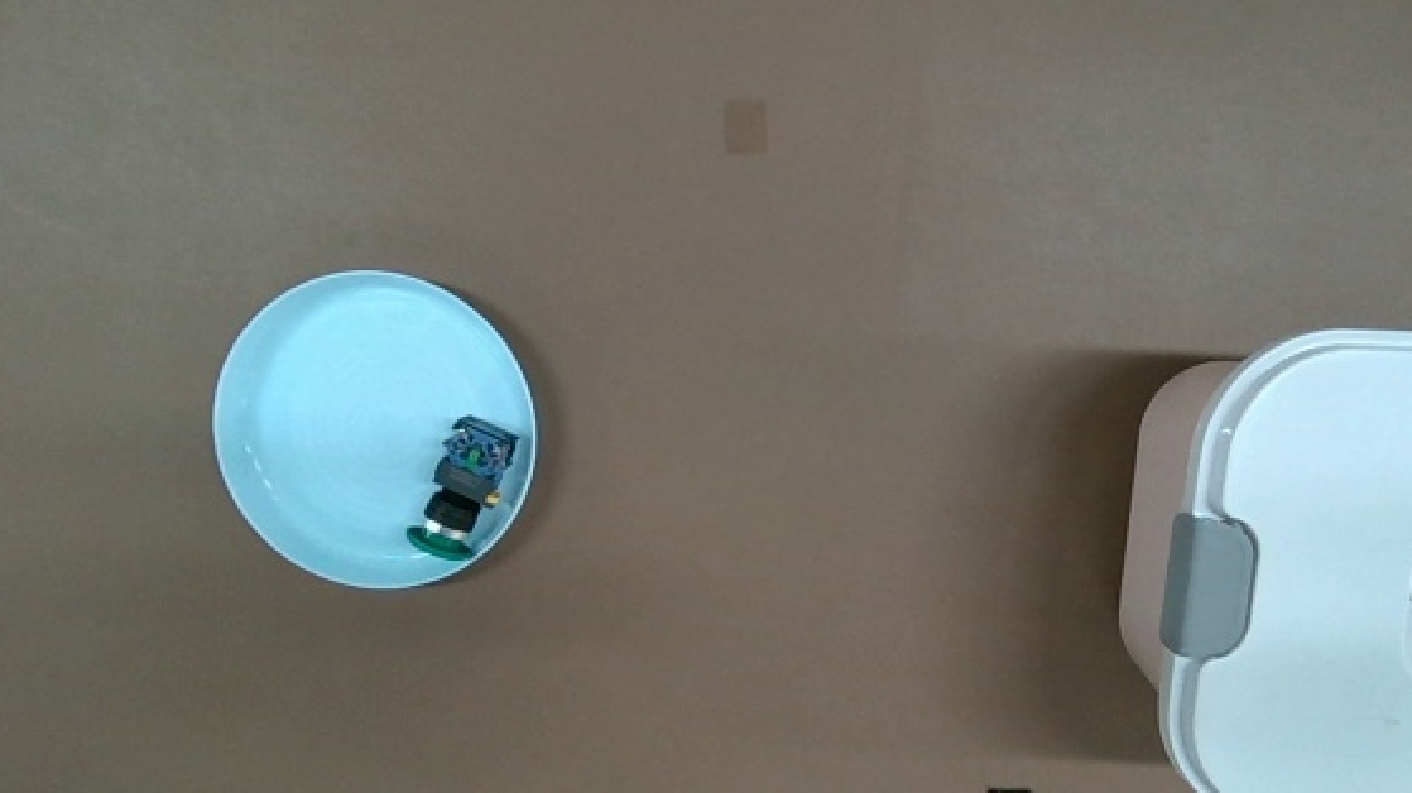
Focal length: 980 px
The distance from the camera to the pale blue plate seen at [347, 380] is 57 centimetres.
The pale blue plate seen at [347, 380] is approximately 18 centimetres in width.
